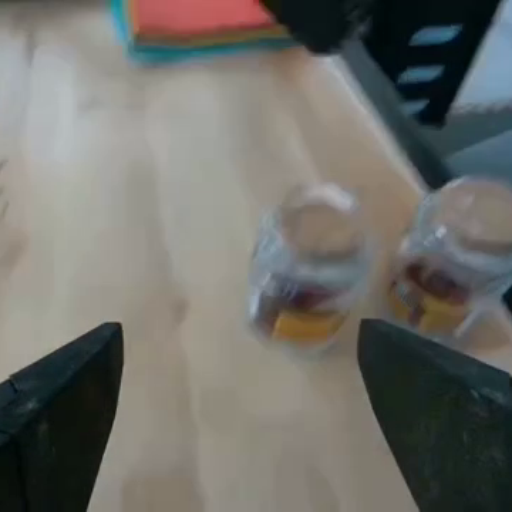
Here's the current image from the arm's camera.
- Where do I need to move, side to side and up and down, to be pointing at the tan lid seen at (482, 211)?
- 3.4 inches to the right, then 0.7 inches up
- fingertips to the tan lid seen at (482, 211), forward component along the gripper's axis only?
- around 2.1 inches
